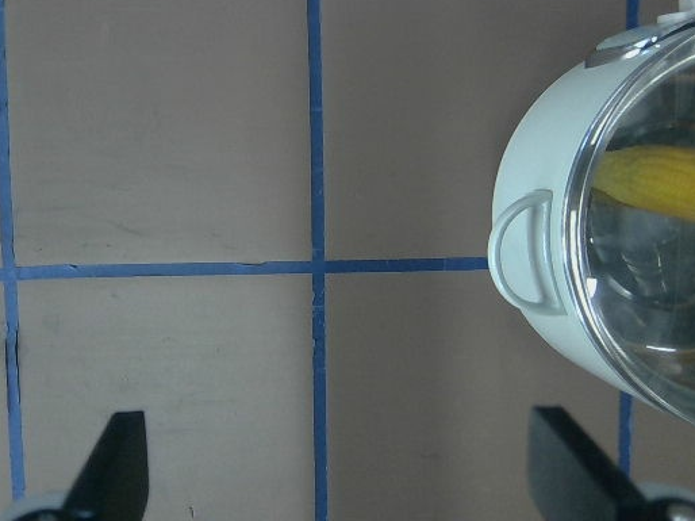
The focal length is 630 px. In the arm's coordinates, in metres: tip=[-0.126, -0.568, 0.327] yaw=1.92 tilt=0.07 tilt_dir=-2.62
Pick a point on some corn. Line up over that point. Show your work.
Corn: at (665, 182)
Going straight down, the gripper lands at: (304, 255)
Error right in the image ≈ 0.224 m
Error up in the image ≈ 0.056 m
Image right, in the arm's axes = (cos(yaw), sin(yaw)) = (cos(1.92), sin(1.92)) = (-0.342, 0.940)
Image up, in the arm's axes = (-sin(yaw), cos(yaw)) = (-0.940, -0.342)
Move = error right * image right + error up * image up = 0.224 * (-0.342, 0.940) + 0.056 * (-0.940, -0.342) = (-0.129, 0.191) m
New position = tip + move = (-0.126, -0.568) + (-0.129, 0.191) = (-0.255, -0.377) m
Distance to move = sqrt((-0.129)^2 + 0.191^2) = 0.230 m
Lined up to begin with (within 0.02 m)? 0.230 >= 0.02, so no
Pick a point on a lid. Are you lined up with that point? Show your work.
Lid: at (638, 206)
Going straight down, the gripper lands at: (304, 255)
Error right in the image ≈ 0.215 m
Error up in the image ≈ 0.040 m
Image right, in the arm's axes = (cos(yaw), sin(yaw)) = (cos(1.92), sin(1.92)) = (-0.342, 0.940)
Image up, in the arm's axes = (-sin(yaw), cos(yaw)) = (-0.940, -0.342)
Move = error right * image right + error up * image up = 0.215 * (-0.342, 0.940) + 0.040 * (-0.940, -0.342) = (-0.111, 0.188) m
New position = tip + move = (-0.126, -0.568) + (-0.111, 0.188) = (-0.237, -0.380) m
Distance to move = sqrt((-0.111)^2 + 0.188^2) = 0.218 m
Lined up (within 0.02 m)? 0.218 >= 0.02, so no
